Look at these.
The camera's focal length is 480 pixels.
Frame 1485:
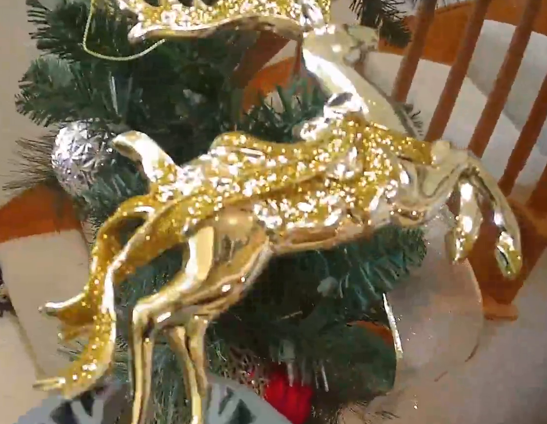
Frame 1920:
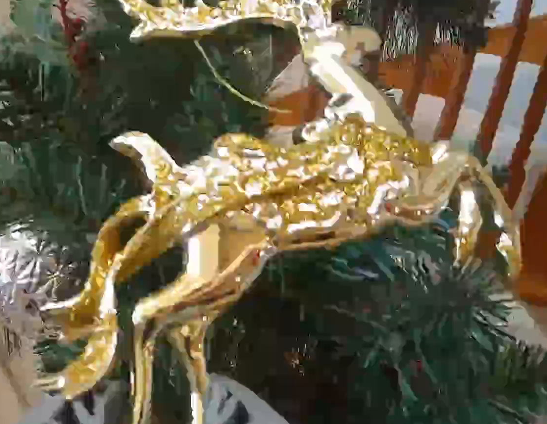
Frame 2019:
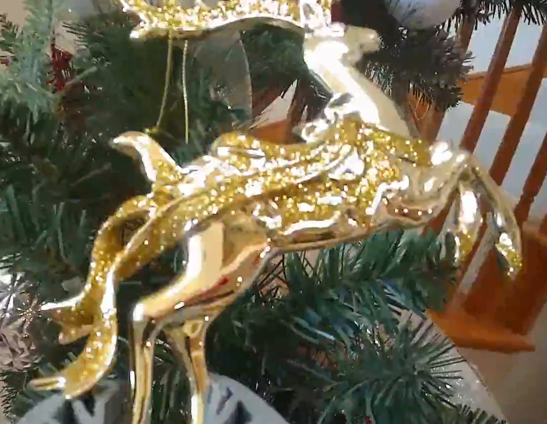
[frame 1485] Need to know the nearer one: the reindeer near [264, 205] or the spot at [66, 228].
The nearer one is the reindeer near [264, 205].
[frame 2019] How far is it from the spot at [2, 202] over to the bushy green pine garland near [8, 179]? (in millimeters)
Just about 15 mm.
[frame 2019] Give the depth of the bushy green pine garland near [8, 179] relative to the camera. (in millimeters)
214 mm from the camera.
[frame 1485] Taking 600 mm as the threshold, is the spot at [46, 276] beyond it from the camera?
yes
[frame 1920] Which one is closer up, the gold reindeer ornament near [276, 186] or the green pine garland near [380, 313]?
The gold reindeer ornament, by the look of it.
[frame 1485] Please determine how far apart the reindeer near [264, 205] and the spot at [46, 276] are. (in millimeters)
1685 mm or so.
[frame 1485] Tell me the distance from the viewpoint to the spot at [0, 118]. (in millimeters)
About 1491 mm from the camera.
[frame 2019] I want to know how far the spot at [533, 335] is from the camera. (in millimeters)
I'd say 981 mm.
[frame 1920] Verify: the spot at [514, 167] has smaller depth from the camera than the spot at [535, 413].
no
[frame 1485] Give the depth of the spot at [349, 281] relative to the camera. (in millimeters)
319 mm or so.
